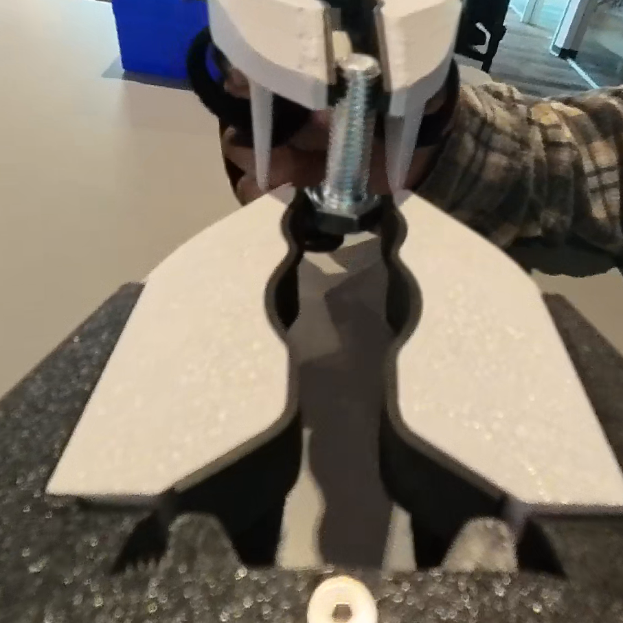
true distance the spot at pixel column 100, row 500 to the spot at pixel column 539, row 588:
1.9 in
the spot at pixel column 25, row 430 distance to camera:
2.9 in
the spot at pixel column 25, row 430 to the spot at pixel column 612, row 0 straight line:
187.6 in
